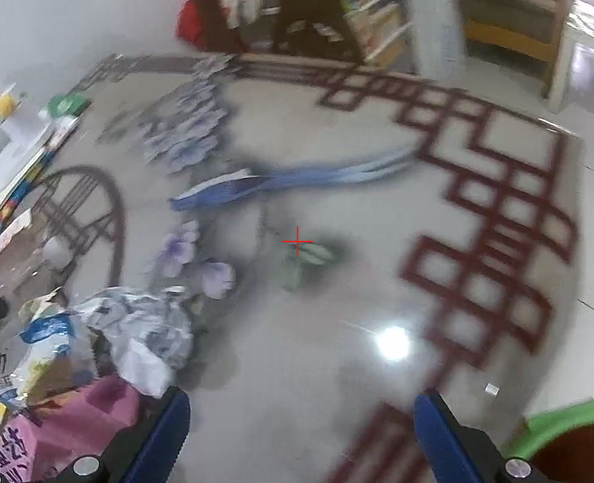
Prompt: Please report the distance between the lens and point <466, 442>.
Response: It's 7.4 cm away.

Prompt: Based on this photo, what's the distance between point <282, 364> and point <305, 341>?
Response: 2.0 cm

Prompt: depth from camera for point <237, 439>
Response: Around 19.1 cm.

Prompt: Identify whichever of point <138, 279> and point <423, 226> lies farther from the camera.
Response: Point <138, 279>, by depth.

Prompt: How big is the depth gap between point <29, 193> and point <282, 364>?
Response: Something like 23.5 cm.

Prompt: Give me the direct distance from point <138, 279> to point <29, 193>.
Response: Around 34.2 cm.

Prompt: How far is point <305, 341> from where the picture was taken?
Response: Close to 21.5 cm.

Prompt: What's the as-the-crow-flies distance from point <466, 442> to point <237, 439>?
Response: Roughly 15.7 cm in a straight line.

